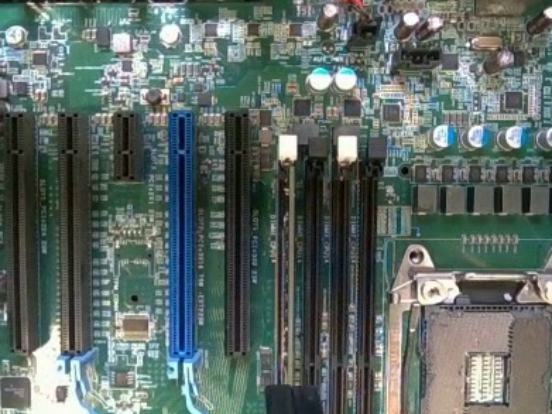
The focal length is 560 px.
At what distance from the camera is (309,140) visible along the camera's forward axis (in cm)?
19.6

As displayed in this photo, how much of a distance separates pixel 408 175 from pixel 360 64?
45 millimetres

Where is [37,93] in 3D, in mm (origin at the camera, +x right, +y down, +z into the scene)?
(-90, -43, 208)

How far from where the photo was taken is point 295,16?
212mm

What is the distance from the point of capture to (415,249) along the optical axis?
21.2 cm

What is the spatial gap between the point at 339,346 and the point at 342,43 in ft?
0.375

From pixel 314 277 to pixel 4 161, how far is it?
0.399 ft

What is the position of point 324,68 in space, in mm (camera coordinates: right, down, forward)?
(18, -52, 212)

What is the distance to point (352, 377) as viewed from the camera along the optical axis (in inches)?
8.28

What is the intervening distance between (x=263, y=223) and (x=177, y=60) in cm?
7.0

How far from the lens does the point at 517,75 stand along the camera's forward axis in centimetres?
21.4

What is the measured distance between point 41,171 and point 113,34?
0.059m

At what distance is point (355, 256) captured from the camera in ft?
0.690

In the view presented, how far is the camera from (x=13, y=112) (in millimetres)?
198

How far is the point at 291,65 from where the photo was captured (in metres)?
0.211

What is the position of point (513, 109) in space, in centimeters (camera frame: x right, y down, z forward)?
(8.9, -3.6, 21.4)

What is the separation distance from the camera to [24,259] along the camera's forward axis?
0.200 metres

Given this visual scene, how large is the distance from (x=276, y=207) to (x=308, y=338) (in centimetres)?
5.1
